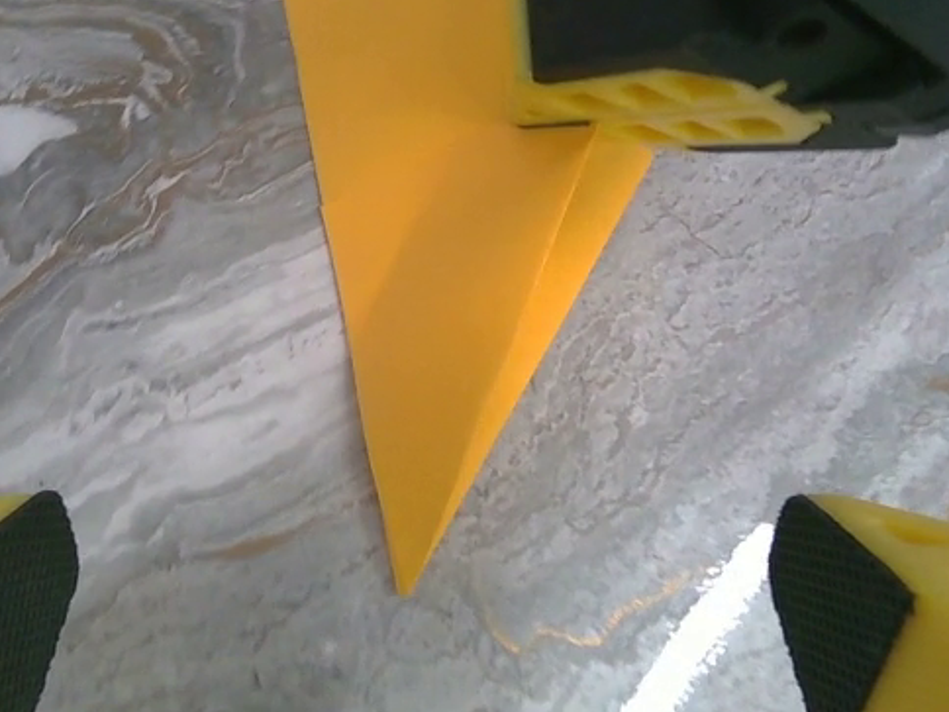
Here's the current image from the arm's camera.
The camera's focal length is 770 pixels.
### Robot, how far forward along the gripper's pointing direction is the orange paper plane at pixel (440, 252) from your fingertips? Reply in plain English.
Moving straight along its axis, the tool tip reaches the level of the orange paper plane at pixel (440, 252) after 89 mm.

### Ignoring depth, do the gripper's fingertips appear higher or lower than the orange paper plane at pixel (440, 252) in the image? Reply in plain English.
In the image, the gripper's fingertips appear lower than the orange paper plane at pixel (440, 252).

